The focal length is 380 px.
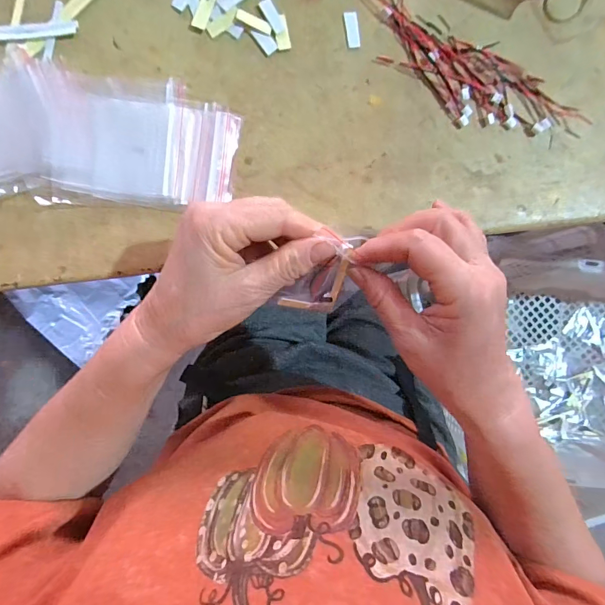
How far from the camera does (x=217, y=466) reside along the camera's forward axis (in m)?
0.27

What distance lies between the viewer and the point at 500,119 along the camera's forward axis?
0.32 metres

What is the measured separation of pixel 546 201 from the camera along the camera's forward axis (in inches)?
12.87

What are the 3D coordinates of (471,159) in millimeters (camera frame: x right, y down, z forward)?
(141, -118, 324)

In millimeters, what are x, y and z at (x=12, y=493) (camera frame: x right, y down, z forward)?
(-214, 142, 275)

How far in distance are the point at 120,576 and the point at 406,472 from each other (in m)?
0.20

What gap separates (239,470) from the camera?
0.27 m

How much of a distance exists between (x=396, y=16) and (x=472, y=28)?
0.206 feet

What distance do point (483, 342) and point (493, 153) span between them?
20.1 centimetres

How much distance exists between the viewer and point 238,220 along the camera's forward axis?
213 mm

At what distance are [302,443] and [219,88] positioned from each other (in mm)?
288

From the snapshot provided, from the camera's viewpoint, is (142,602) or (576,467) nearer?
(142,602)

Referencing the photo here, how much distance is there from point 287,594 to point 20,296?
1066 millimetres

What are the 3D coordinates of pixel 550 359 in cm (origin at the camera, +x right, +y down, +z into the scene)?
(48.4, 11.3, 73.5)

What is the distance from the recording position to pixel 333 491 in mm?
256

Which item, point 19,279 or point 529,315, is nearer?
point 19,279

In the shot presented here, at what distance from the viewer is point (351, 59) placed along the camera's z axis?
31.8 cm

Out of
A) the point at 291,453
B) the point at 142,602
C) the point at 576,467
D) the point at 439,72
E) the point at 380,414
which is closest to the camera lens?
the point at 142,602

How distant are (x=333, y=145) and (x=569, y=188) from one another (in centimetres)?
20.4

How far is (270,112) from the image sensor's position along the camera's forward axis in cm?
31.6

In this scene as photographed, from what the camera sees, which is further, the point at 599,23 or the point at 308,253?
the point at 599,23

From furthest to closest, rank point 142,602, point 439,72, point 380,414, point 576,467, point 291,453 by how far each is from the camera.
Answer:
point 576,467 > point 380,414 > point 439,72 > point 291,453 > point 142,602

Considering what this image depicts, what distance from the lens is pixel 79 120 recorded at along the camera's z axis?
297 mm
